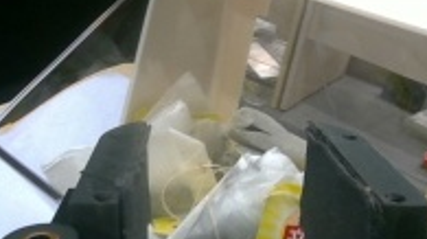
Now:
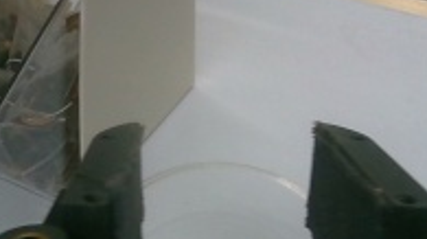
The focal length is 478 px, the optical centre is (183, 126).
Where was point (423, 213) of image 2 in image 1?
on the gripper
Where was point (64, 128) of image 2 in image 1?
out of view
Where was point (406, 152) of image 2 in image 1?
out of view
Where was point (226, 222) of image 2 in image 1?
out of view
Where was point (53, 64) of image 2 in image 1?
out of view
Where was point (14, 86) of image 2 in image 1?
out of view
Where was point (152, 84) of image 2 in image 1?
out of view
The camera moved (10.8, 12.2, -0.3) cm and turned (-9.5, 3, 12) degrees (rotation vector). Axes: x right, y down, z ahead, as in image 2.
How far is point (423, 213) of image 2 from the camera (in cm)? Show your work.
Same point in image 1: it moves with the camera, so can't triangulate
Depth ≈ 7.0 cm
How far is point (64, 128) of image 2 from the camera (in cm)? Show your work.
Same point in image 1: out of view, so can't triangulate
Depth ≈ 23.0 cm
